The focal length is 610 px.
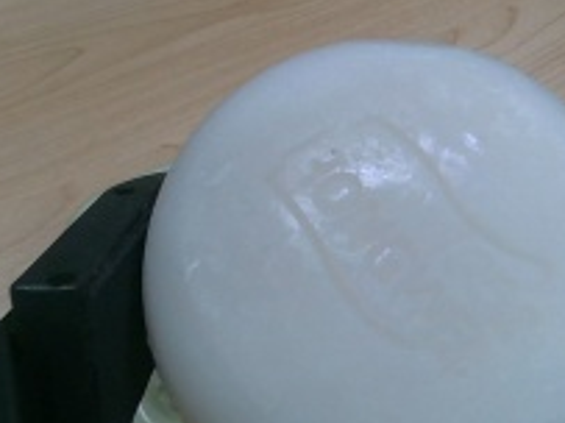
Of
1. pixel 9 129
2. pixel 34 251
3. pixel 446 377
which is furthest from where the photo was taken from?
pixel 9 129

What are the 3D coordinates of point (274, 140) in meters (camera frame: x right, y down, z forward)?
(-0.001, -0.009, 0.075)

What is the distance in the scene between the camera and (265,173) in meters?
0.074

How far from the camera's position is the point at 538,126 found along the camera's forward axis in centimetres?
7.3

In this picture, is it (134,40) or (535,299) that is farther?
(134,40)

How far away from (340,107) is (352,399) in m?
0.035

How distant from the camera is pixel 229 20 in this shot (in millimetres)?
263

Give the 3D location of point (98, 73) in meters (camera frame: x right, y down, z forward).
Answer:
(-0.075, -0.056, 0.249)

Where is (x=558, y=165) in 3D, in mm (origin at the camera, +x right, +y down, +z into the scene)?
(34, -6, 71)

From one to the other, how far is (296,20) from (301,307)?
0.218 meters

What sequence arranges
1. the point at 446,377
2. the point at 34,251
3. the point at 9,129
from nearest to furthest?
the point at 446,377
the point at 34,251
the point at 9,129

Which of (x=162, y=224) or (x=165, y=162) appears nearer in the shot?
(x=162, y=224)

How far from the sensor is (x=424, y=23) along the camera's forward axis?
26.5cm

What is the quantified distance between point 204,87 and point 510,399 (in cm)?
20.5

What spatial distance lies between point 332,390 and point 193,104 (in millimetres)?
194

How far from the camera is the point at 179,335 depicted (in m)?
0.071

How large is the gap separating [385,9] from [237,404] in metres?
0.237

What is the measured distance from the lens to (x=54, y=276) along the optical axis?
0.070 meters

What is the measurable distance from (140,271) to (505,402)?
1.82 inches

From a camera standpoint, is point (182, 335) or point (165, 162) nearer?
point (182, 335)

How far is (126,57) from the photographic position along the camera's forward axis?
25.3cm

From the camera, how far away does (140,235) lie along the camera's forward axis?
0.080m

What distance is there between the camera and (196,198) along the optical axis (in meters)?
0.075
